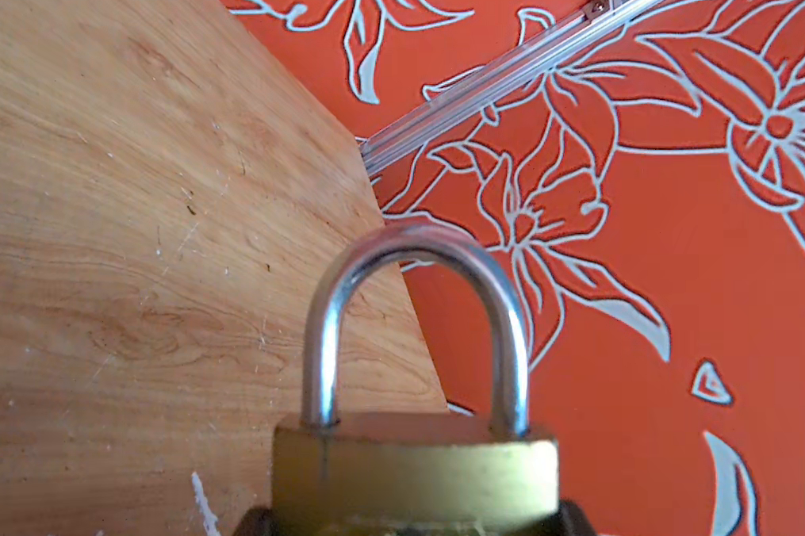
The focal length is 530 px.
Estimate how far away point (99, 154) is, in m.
0.26
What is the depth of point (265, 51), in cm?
55.3
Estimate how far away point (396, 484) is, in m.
0.08
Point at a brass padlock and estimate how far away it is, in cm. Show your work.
Pixel: (412, 500)
Endpoints: (272, 469), (558, 469)
Apparent span = 558 - 272 = 286 px
Real span ≈ 4.5 cm
Distance from the camera = focal length × real span / apparent span = 530 × 4.5 / 286 = 8.3 cm
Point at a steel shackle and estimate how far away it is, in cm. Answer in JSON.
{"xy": [406, 239], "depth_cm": 8.6}
